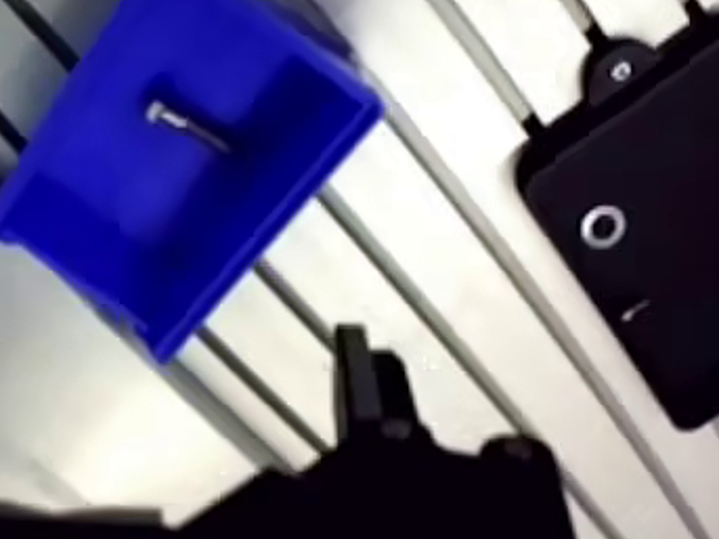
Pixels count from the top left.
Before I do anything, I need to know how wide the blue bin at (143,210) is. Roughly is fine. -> 4 inches
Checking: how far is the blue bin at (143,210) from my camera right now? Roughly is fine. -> 16 inches
